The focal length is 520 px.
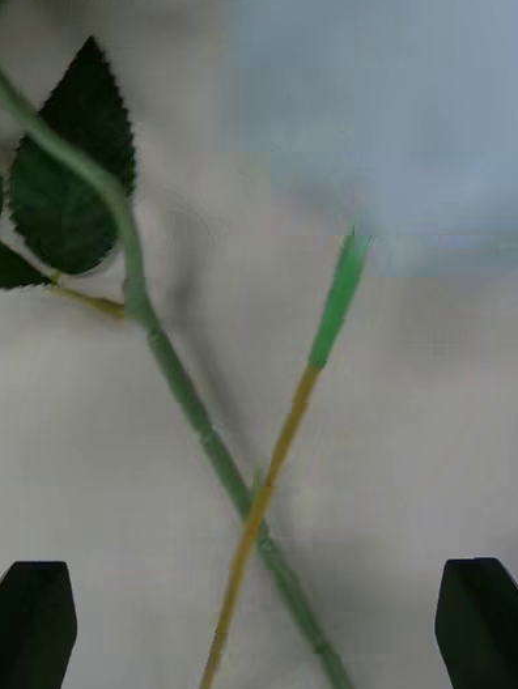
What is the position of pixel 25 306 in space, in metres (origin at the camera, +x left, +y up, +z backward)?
(0.068, 0.011, -0.148)

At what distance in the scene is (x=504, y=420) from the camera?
12.4 cm

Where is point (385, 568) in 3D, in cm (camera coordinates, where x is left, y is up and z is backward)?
(-3.3, -5.9, -13.9)

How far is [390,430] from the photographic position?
0.430 ft

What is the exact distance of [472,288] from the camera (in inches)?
4.70

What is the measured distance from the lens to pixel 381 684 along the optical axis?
147 mm

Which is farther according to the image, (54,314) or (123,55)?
(54,314)

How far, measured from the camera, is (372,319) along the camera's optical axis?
12.6 cm

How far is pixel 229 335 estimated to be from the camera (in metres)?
0.14

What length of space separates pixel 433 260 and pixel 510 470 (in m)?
0.05

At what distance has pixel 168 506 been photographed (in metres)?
0.15

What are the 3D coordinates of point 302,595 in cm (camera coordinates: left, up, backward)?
(-1.2, -6.8, -14.3)

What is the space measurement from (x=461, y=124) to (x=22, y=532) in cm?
17.2

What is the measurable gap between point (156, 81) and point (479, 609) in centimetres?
13.4

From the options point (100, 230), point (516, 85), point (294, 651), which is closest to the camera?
point (516, 85)

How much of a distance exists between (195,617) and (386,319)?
0.11 metres

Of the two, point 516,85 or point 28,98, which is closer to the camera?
point 516,85

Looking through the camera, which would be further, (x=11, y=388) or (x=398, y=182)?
(x=11, y=388)

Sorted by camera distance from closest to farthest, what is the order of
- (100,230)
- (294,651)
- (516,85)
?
(516,85)
(100,230)
(294,651)

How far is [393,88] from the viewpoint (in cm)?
11.4

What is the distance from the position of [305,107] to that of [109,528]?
0.13m

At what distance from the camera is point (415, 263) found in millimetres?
121

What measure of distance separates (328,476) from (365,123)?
88 millimetres
